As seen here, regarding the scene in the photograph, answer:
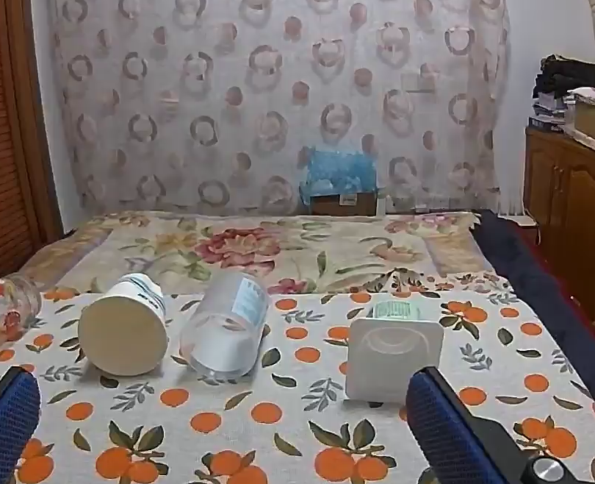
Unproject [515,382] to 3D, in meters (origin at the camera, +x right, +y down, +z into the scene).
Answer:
(0.171, 0.105, 0.308)

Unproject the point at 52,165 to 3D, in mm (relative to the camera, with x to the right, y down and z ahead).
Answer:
(-1344, -436, 2219)

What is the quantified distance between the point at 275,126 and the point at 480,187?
107.5cm

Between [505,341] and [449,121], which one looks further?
[449,121]

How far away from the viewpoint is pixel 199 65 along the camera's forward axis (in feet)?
6.807

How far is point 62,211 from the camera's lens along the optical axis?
2321 mm

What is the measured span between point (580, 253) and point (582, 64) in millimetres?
896

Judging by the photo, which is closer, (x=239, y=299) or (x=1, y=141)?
(x=239, y=299)

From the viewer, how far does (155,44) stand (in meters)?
2.036

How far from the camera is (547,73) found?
6.099 ft

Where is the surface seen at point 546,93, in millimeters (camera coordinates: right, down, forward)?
(1256, -715, 1900)

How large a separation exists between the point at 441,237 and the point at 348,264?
0.362 meters

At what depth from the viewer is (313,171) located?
2.188 metres

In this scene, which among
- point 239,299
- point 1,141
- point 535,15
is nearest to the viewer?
point 239,299

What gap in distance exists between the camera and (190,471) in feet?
0.796

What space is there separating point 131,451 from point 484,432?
9.66 inches

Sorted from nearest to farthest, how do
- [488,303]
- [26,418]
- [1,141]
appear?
[26,418] → [488,303] → [1,141]

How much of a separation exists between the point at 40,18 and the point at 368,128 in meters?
1.841

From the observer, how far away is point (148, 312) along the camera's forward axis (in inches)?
12.76

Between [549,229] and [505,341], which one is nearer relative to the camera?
[505,341]

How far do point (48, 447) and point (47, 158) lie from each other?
229.4 centimetres

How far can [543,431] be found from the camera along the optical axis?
0.838ft

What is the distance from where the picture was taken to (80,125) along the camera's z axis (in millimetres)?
2181
